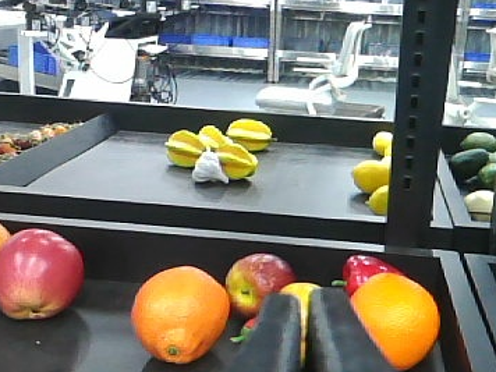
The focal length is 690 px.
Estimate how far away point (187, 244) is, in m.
0.842
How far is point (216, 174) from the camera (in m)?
1.277
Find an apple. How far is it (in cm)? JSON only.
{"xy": [36, 275], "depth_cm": 72.3}
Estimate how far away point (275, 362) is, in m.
0.090
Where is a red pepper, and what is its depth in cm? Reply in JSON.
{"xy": [358, 268], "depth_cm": 78.1}
